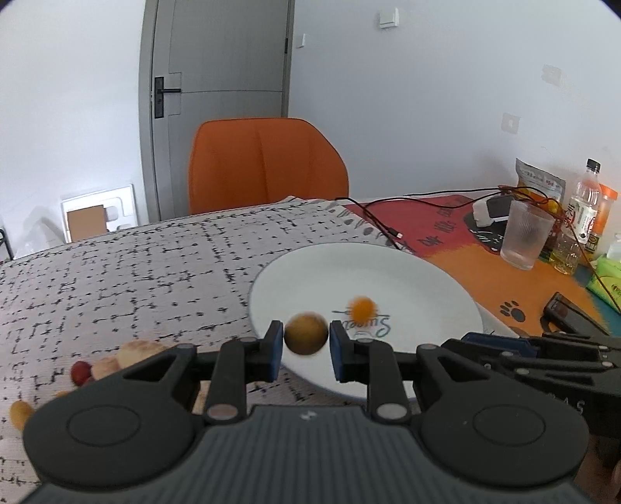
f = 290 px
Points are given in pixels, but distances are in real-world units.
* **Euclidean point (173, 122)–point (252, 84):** 0.513m.
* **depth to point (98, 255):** 0.339m.
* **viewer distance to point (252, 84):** 1.458m.
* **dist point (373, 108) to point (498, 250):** 0.844m.
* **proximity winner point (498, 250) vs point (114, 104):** Point (498, 250).
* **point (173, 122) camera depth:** 1.338m.
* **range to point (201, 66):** 1.254m.
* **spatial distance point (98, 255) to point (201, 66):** 1.430m.
